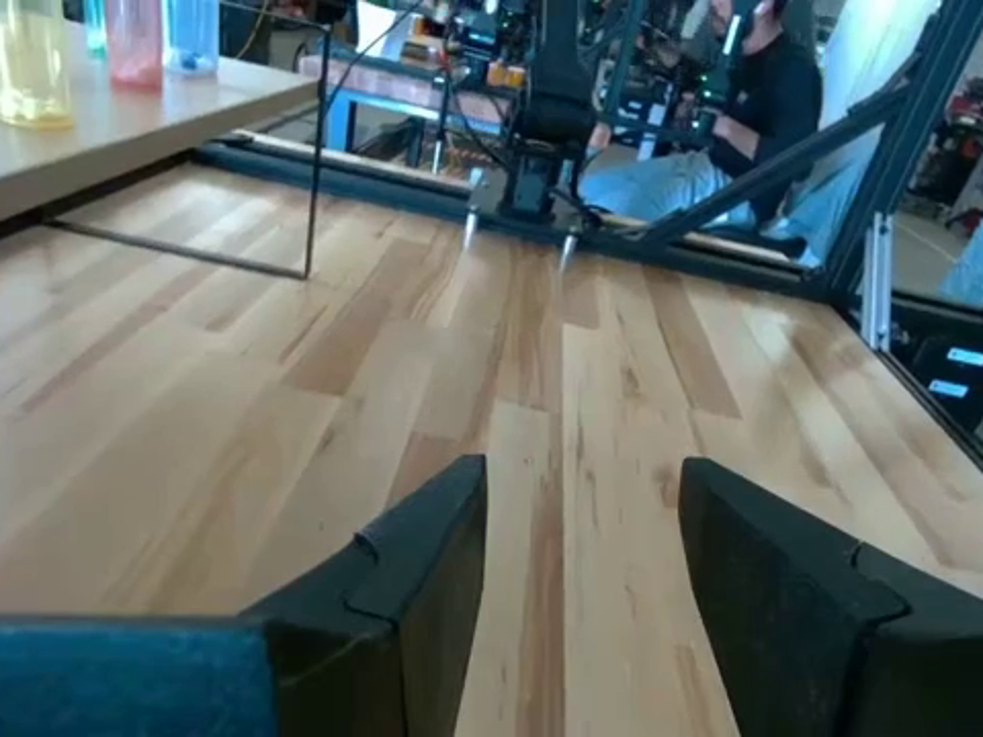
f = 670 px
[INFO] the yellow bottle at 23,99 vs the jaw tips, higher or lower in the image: Higher.
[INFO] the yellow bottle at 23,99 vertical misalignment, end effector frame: 6.7 cm up.
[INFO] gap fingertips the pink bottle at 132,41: 32.6 cm.
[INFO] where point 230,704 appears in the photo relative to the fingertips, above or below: Below.
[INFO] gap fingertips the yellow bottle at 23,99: 24.8 cm.
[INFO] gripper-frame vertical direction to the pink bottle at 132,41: Up.
